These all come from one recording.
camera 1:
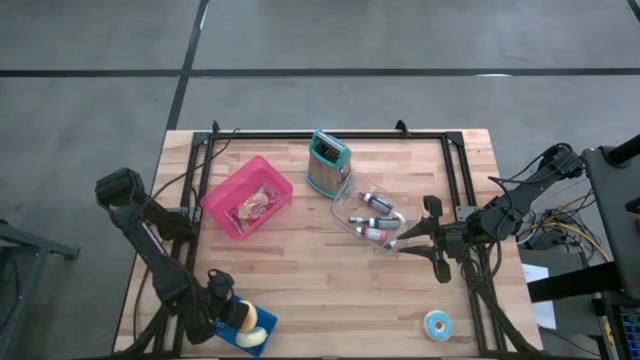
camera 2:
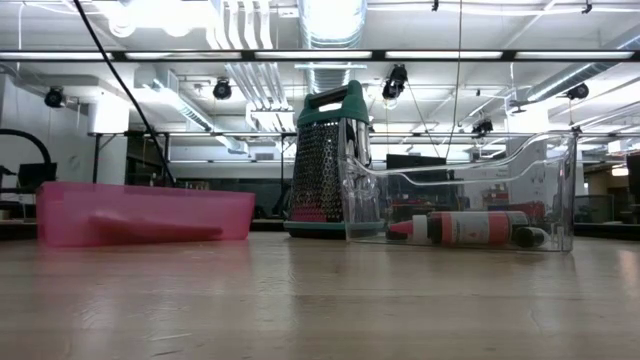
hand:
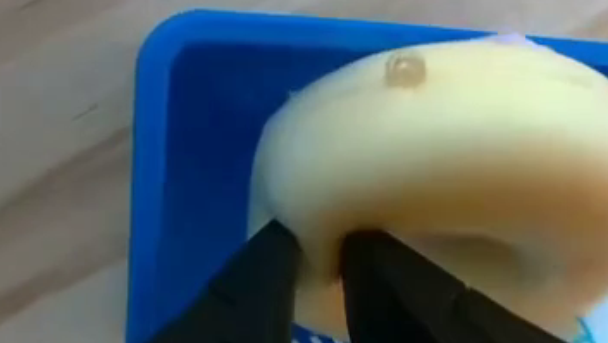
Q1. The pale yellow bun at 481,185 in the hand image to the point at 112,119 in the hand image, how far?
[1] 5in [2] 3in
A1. 2

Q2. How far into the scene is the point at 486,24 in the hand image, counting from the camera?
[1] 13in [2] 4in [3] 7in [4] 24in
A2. 3

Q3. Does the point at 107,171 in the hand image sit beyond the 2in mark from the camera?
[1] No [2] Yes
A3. 2

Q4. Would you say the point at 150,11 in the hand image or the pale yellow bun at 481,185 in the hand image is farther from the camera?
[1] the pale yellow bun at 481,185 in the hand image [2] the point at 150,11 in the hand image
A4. 2

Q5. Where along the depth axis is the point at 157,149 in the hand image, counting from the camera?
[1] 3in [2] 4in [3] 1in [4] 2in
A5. 2

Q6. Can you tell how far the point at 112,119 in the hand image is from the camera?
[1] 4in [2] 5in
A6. 2

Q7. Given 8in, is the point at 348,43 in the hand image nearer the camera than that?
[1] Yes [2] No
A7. 1

